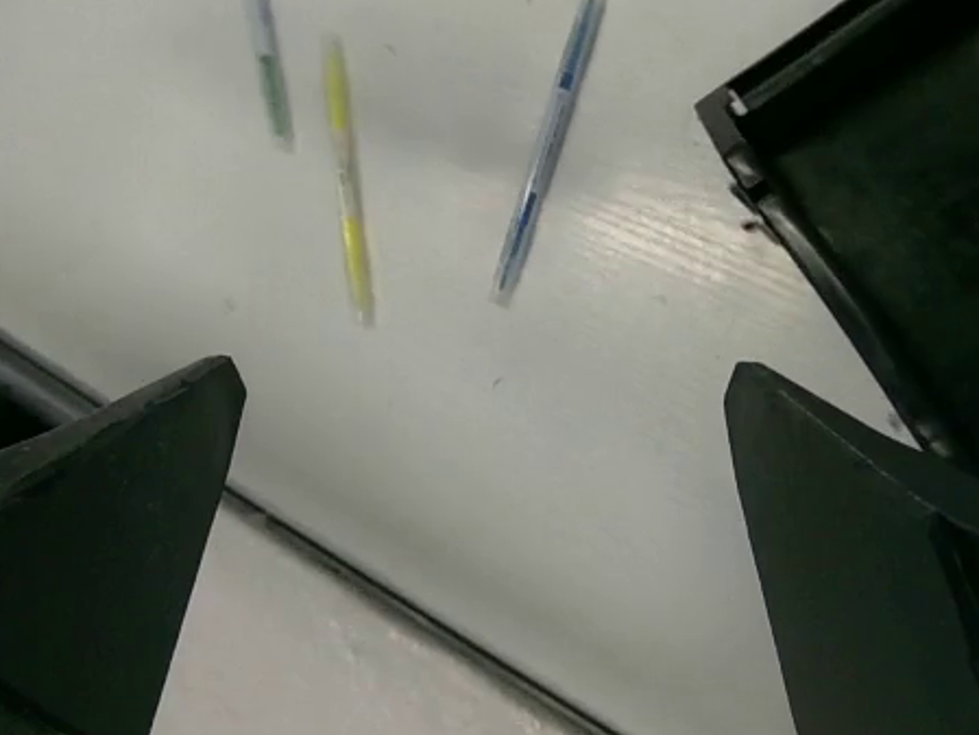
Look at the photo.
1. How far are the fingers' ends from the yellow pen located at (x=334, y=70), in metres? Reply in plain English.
I'd put it at 0.337 m.
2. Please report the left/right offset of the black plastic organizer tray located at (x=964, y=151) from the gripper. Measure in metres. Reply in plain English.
Roughly 0.175 m to the right for the black plastic organizer tray located at (x=964, y=151).
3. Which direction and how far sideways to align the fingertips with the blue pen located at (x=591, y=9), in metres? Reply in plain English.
Something like 0.040 m to the right.
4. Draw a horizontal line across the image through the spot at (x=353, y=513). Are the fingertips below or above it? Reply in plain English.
In the image, the fingertips are above the spot at (x=353, y=513).
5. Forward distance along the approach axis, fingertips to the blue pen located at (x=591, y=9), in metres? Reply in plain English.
About 0.263 m along the axis.
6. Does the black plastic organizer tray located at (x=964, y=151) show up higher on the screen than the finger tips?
Yes.
